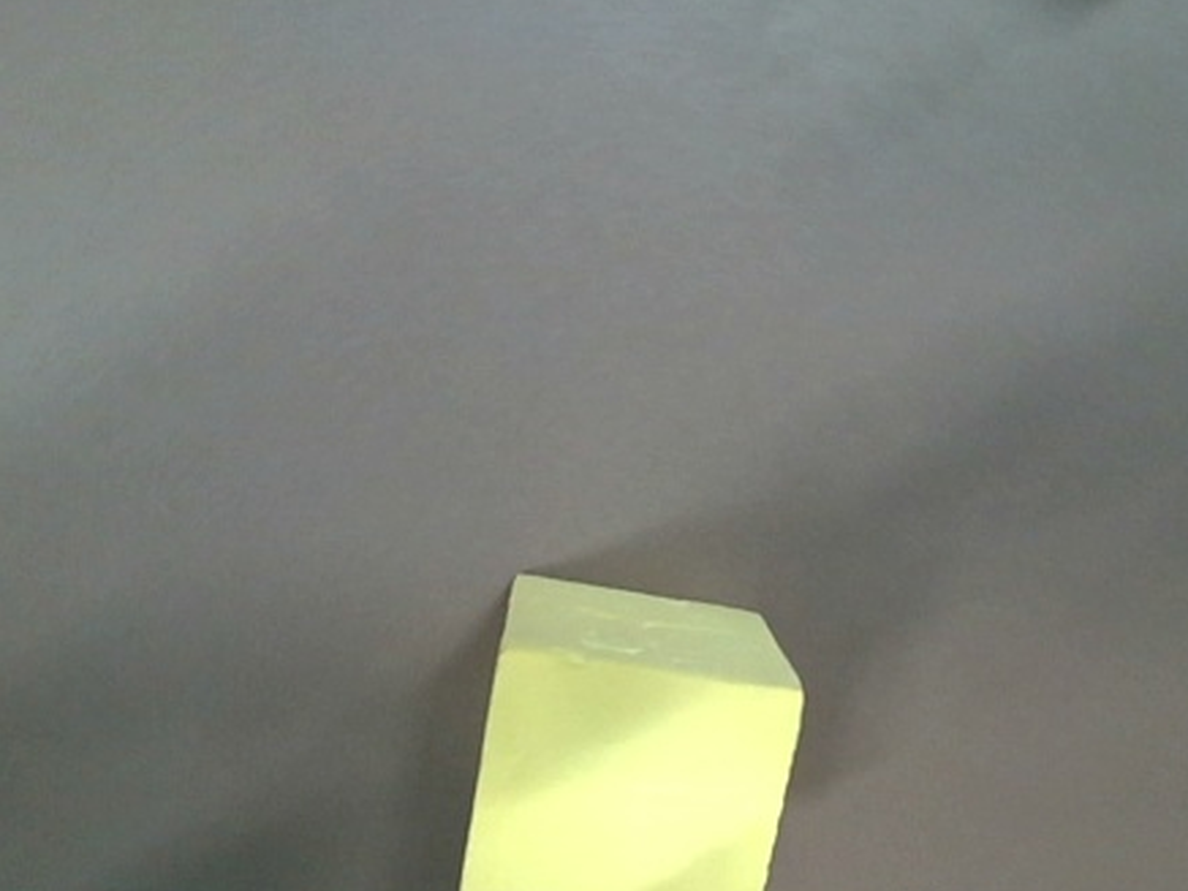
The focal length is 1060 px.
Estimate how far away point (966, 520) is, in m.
0.270
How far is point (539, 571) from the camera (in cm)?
26.4
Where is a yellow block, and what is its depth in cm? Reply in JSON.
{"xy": [642, 710], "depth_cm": 20.3}
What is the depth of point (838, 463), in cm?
26.4
